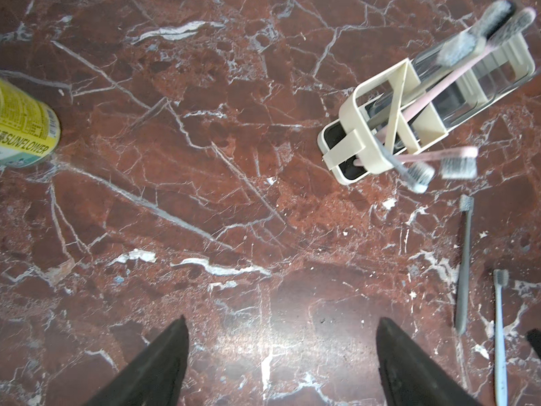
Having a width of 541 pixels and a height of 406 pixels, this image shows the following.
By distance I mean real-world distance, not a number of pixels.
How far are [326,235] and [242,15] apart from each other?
31.1cm

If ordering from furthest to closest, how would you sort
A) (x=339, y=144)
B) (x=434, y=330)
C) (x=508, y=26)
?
1. (x=434, y=330)
2. (x=339, y=144)
3. (x=508, y=26)

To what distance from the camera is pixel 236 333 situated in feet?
0.96

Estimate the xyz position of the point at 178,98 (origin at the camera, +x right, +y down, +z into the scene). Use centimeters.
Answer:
(-12.0, -12.9, 30.6)

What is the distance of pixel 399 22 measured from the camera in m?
0.34

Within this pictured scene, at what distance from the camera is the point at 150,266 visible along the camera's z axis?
0.29 m

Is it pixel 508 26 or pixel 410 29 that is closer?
pixel 508 26

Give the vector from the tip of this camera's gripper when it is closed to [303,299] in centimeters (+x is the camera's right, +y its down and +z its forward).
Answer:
(4.0, 7.1, 20.7)

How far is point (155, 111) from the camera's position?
0.30 meters

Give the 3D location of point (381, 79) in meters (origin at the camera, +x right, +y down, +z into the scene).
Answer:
(0.110, -0.114, 0.217)

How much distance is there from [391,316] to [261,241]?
208 millimetres

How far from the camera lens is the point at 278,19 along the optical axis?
1.065ft

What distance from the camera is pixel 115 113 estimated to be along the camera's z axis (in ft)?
0.98

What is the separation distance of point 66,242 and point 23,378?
147 millimetres

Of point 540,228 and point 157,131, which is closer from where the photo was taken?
point 157,131

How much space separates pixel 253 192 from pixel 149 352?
9.33 inches

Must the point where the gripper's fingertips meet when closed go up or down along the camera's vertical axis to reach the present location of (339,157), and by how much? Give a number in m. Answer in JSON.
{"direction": "up", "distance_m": 0.102}

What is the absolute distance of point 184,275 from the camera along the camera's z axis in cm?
29.3

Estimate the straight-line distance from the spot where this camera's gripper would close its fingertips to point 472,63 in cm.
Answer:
22.3

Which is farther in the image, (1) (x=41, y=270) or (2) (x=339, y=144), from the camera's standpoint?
(1) (x=41, y=270)

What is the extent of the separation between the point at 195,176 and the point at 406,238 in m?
0.30

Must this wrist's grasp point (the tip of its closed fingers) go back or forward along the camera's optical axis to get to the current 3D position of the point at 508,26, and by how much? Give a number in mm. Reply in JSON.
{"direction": "forward", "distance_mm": 42}

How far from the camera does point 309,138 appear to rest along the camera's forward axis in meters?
0.32

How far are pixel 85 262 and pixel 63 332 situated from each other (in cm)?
7.7

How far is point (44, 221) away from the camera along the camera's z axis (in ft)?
0.93

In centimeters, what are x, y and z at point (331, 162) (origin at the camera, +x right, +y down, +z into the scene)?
(8.2, -5.0, 29.9)

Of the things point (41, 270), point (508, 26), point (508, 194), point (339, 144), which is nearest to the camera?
point (508, 26)
